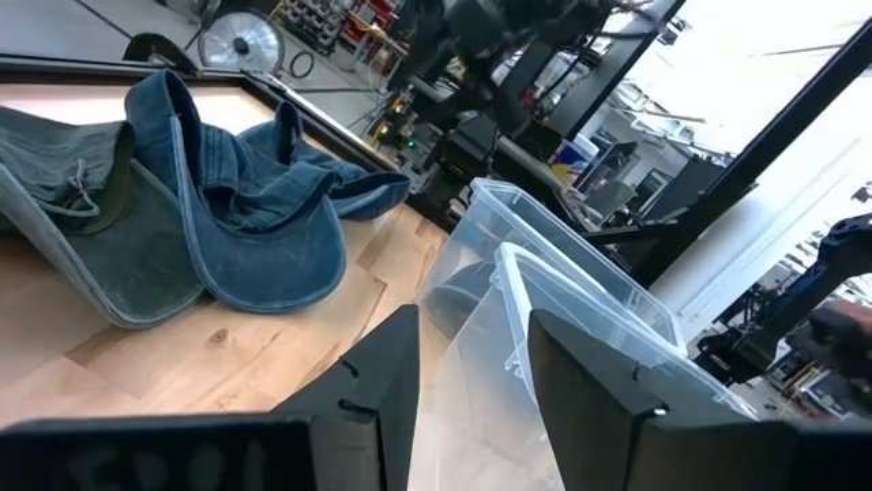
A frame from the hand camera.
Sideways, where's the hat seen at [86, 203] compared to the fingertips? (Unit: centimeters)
Probably 15.1 centimeters to the left.
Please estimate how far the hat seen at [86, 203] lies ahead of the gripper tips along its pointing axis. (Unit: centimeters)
7.2 centimeters along the approach axis.
